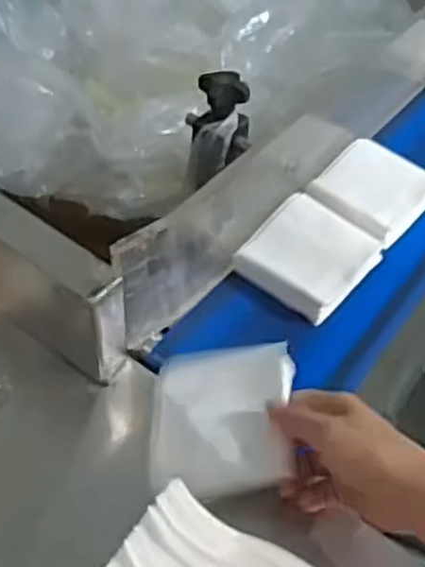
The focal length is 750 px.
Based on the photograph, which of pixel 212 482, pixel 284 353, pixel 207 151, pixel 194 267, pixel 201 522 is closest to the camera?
pixel 201 522

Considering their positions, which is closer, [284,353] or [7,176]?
[284,353]

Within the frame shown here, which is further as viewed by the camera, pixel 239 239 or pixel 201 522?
pixel 239 239

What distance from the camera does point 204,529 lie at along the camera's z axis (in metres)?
0.407

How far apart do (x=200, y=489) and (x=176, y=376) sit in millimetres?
94

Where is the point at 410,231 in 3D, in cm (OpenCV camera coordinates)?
(18.2, -4.7, 67.7)

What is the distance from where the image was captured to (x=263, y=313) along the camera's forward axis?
0.610m

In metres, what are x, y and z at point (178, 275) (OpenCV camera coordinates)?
(-0.026, -0.007, 0.583)

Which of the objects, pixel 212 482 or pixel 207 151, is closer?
pixel 212 482

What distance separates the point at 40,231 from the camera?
21.06 inches

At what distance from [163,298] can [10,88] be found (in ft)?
1.672

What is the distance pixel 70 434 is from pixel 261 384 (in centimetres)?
15.1

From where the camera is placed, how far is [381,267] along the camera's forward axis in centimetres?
65.0

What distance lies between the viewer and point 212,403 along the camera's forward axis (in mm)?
519

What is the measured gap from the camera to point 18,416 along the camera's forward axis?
0.556 m

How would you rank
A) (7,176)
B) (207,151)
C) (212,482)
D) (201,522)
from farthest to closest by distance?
(7,176) > (207,151) > (212,482) > (201,522)

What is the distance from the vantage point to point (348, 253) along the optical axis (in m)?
0.628

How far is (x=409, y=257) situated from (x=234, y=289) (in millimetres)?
161

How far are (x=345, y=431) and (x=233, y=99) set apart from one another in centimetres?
32.1

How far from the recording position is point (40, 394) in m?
0.565

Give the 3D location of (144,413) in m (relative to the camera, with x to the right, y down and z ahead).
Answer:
(-0.051, 0.098, 0.578)

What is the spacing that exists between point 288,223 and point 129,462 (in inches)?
9.35

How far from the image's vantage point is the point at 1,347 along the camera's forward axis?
0.592 metres
